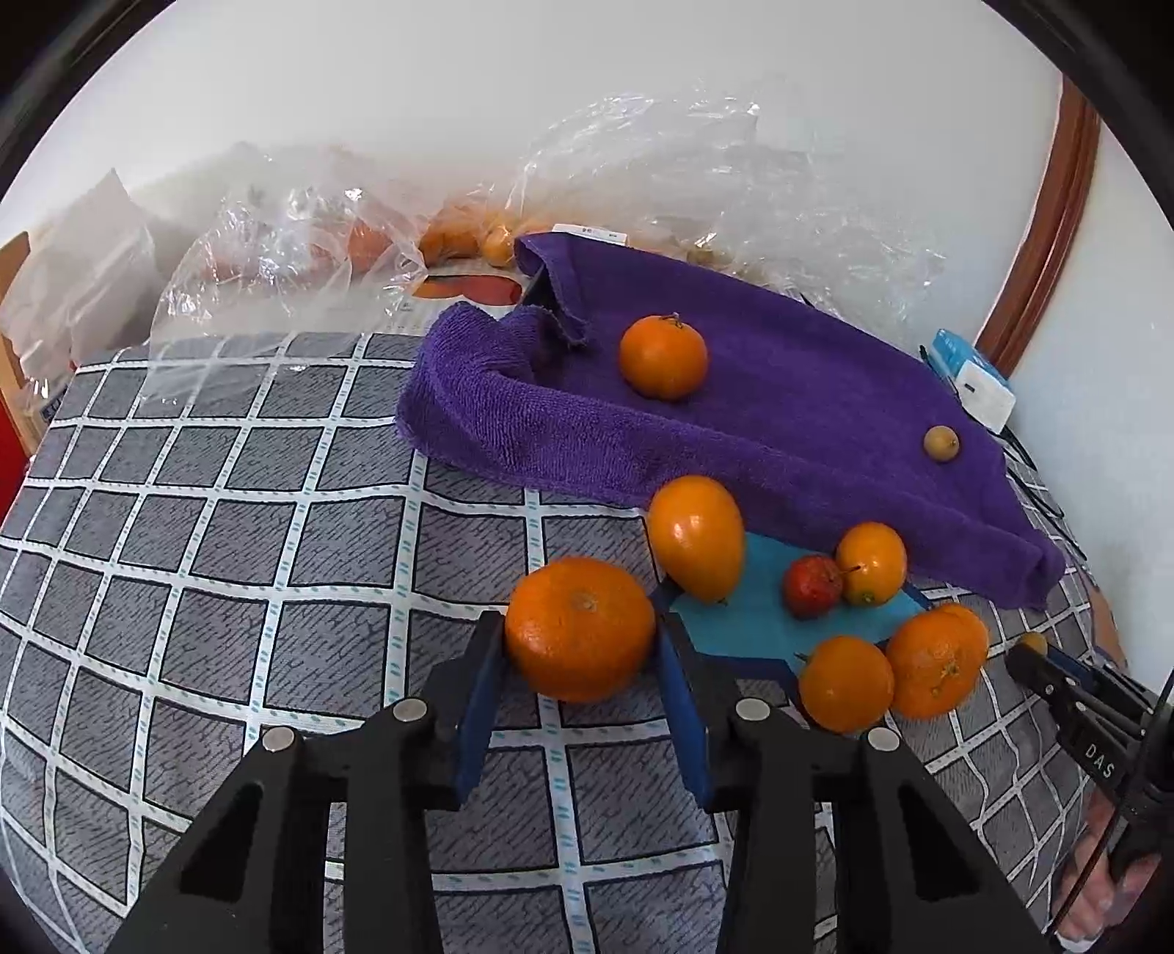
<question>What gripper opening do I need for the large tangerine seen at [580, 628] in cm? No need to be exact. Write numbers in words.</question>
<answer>Four centimetres</answer>
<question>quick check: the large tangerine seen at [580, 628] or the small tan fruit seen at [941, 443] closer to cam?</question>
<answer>The large tangerine</answer>
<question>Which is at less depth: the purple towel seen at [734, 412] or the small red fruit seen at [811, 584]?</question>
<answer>The small red fruit</answer>
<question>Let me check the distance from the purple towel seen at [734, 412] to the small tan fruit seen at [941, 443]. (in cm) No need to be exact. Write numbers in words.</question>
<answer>Seventeen centimetres</answer>
